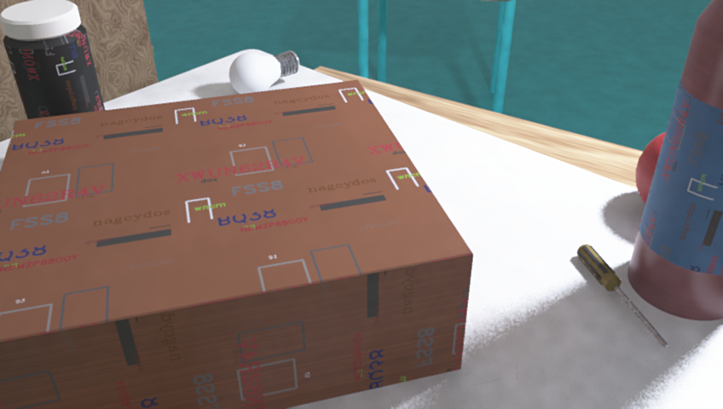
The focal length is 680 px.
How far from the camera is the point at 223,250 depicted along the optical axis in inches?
14.64

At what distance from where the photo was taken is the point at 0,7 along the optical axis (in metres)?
0.78

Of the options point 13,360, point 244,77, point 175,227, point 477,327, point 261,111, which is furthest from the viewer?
point 244,77

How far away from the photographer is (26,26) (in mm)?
505

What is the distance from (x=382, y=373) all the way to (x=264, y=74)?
40.9 cm

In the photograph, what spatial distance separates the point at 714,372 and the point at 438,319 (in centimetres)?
17.8

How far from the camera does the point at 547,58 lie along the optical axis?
2524mm

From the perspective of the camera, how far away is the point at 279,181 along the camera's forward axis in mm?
430

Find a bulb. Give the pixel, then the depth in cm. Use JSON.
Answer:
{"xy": [261, 71], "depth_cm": 71.4}

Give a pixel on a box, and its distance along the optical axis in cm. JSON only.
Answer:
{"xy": [222, 256], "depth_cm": 36.8}

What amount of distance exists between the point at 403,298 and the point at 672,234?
188 mm

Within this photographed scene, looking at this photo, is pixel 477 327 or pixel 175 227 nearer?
pixel 175 227

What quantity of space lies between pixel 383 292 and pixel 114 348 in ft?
0.46

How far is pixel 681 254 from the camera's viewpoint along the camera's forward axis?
17.13 inches

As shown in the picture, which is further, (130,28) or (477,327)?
(130,28)

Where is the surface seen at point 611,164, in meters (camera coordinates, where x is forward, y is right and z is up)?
(0.623, 0.228, 0.036)

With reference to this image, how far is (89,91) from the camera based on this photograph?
553 millimetres

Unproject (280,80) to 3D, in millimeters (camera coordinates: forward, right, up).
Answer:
(776, -92, 141)

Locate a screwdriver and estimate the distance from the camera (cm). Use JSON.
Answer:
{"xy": [611, 282], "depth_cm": 47.3}

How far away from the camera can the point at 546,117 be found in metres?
2.14
